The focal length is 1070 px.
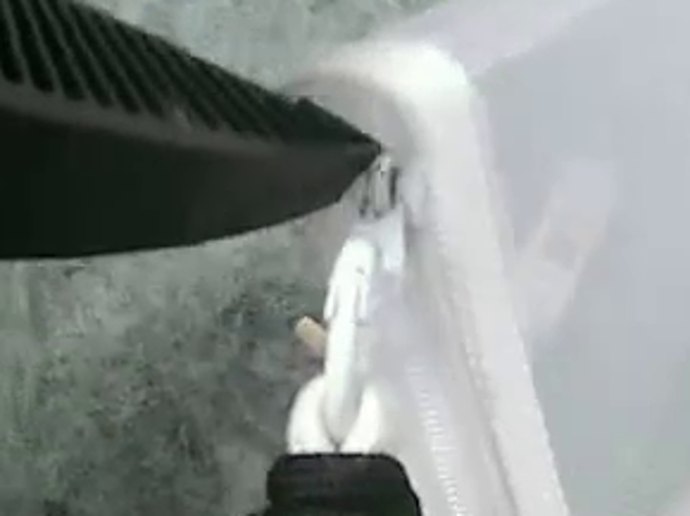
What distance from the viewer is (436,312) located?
6.34 inches

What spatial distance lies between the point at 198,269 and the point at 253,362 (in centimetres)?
2.8

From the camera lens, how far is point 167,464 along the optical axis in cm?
23.3

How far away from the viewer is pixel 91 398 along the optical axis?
0.239 metres

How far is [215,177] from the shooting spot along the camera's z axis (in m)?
0.121

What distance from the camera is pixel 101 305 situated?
252 mm

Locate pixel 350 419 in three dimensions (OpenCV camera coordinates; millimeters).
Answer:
(1, 21, 137)

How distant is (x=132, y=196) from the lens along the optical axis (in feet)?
0.374

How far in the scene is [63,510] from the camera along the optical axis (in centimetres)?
22.5

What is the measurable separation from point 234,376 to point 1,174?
0.149 metres

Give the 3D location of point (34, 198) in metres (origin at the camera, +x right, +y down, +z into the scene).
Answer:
(-0.030, -0.006, 0.106)

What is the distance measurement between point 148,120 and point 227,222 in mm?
19

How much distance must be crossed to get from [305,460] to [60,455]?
0.123m

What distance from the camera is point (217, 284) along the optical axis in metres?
0.258

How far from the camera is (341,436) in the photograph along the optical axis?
135mm

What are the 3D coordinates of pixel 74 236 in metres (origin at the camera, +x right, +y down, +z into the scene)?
(-0.027, -0.002, 0.111)
